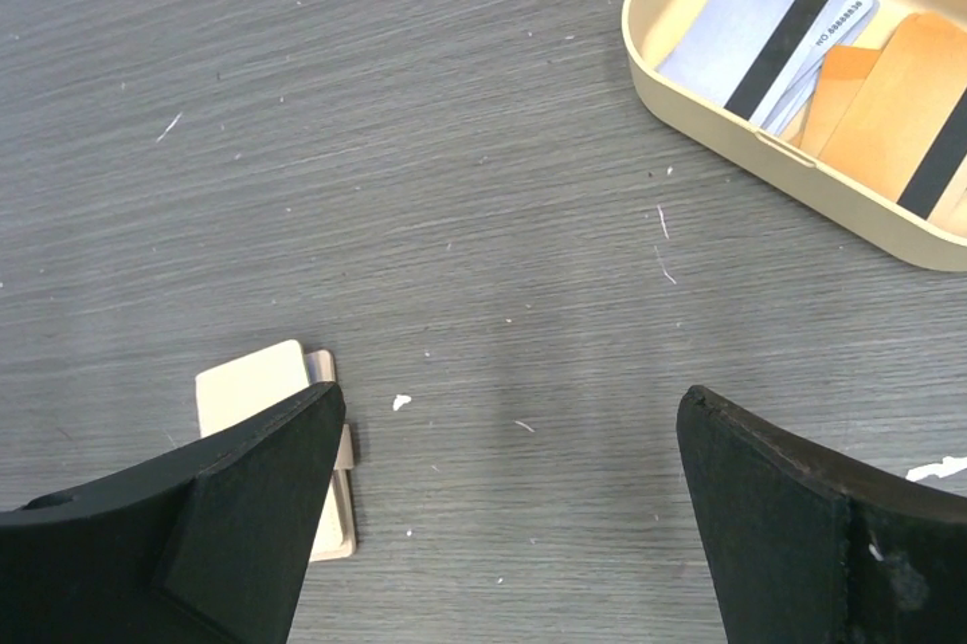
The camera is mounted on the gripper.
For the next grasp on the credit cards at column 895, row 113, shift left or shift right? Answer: Right
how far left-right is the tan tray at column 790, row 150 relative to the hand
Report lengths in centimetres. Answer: 10.6 cm to the right
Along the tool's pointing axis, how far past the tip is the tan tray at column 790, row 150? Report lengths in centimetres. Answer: ~10.7 cm
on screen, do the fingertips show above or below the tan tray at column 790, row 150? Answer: Below
